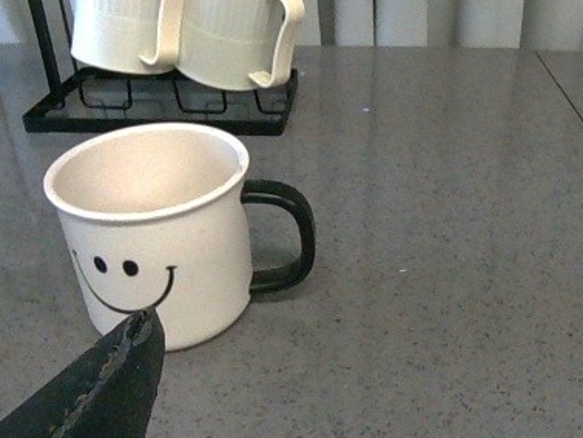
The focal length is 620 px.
Can you estimate how wide the cup at (162,213) actually is?
Options: 77 mm | 38 mm | 109 mm | 54 mm
=> 109 mm
For my depth test, please say which of the black handle and the cup at (162,213) is the farther object.
Options: the black handle | the cup
=> the black handle
